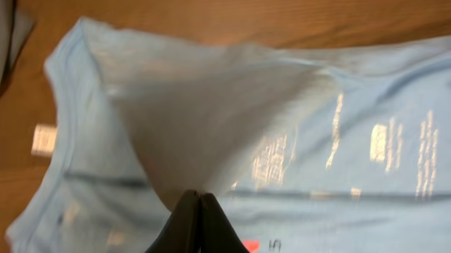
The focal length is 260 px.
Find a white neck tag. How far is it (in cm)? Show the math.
Position in the image: (42, 140)
Opposite edges: (41, 156), (46, 125)
Apparent size = √((46 − 41)² + (156 − 125)²) = 31 px
True size ≈ 3.5 cm
Distance from the camera = focal length × true size / apparent size = 260 × 3.5 / 31 = 29.4 cm
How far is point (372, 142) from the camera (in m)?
0.30
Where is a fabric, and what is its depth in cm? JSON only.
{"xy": [208, 120], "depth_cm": 28.1}
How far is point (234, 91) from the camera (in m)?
0.28
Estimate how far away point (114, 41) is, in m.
0.28
